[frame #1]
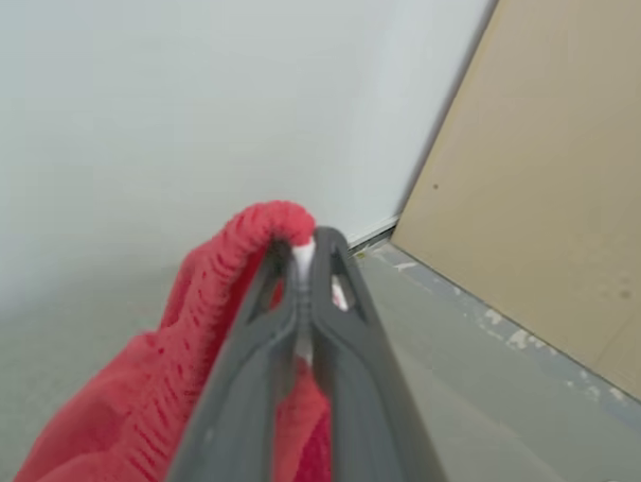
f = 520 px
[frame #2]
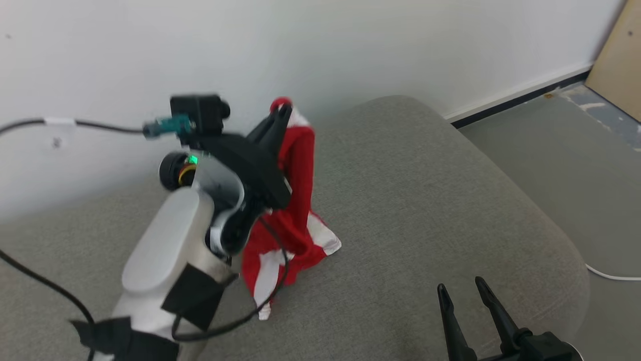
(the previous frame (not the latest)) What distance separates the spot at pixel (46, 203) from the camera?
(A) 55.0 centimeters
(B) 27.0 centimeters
A
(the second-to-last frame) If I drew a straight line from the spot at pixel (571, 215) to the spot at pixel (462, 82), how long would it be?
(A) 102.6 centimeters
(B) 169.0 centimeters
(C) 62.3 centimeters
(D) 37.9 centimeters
D
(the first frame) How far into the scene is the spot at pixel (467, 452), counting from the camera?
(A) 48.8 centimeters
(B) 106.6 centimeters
A
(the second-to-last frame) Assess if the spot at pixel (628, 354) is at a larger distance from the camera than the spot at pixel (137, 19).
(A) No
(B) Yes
B
